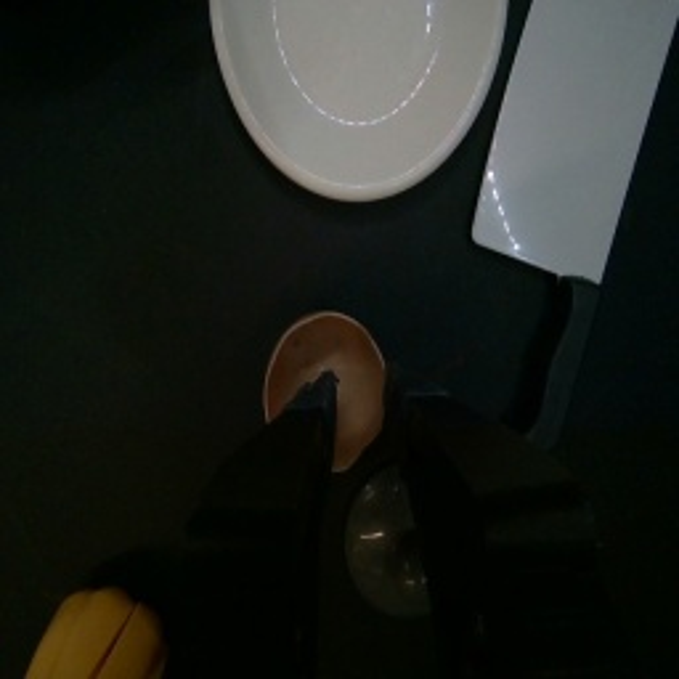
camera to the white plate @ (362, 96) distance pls Estimated at 15.3 centimeters.
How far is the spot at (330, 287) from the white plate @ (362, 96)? Looks like 5.5 centimeters.
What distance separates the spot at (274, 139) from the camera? Approximately 15.2 centimeters.
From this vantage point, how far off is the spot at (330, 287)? I'd estimate 16.6 centimeters.
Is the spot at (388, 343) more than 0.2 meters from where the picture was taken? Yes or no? no
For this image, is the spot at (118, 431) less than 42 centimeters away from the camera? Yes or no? yes
